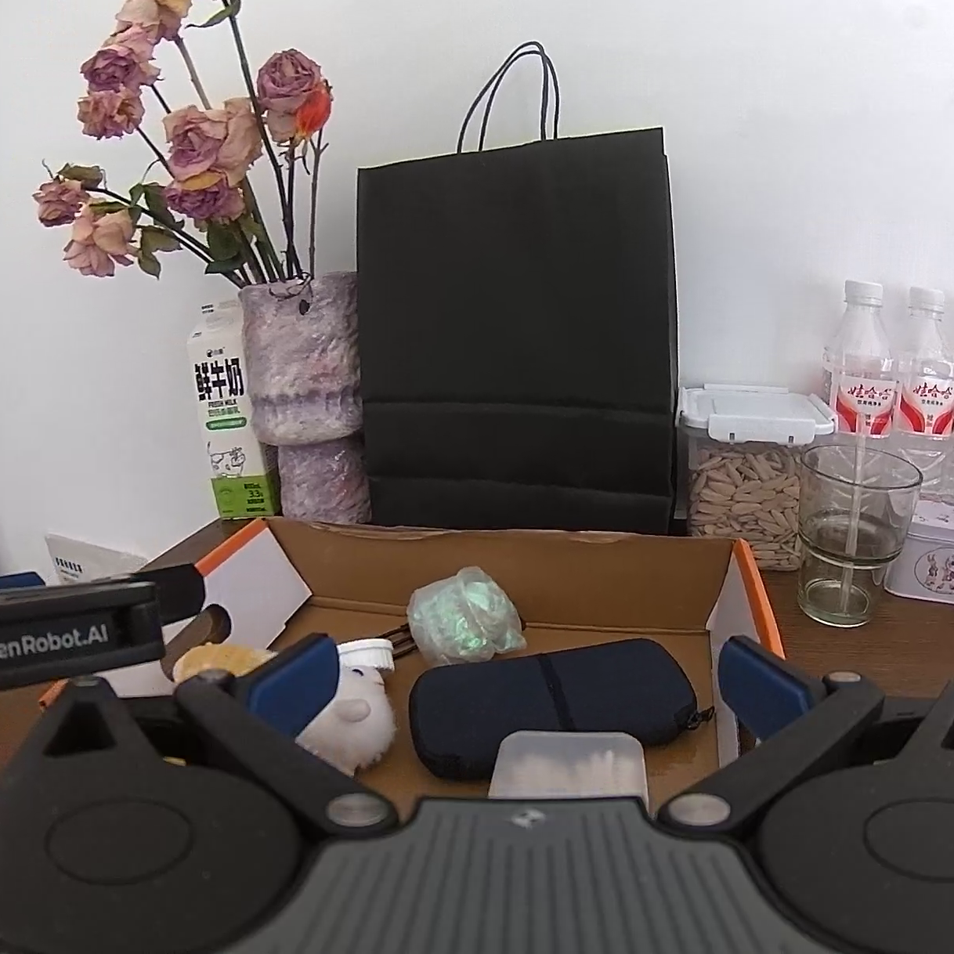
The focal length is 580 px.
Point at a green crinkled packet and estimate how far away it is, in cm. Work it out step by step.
Pixel: (462, 616)
Opposite edges: (412, 635), (512, 602)
Apparent span = √((512 − 412)² + (635 − 602)²) = 105 px
Actual span ≈ 6.1 cm
Depth = focal length × actual span ÷ apparent span = 580 × 6.1 ÷ 105 = 33.7 cm
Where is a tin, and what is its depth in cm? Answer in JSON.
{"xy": [952, 561], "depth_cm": 35.1}
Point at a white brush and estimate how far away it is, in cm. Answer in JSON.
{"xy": [369, 652], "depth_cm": 32.7}
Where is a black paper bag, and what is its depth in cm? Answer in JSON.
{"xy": [517, 327], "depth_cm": 41.5}
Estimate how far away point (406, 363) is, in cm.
45.1
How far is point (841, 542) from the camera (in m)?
0.34
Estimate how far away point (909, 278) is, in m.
0.40
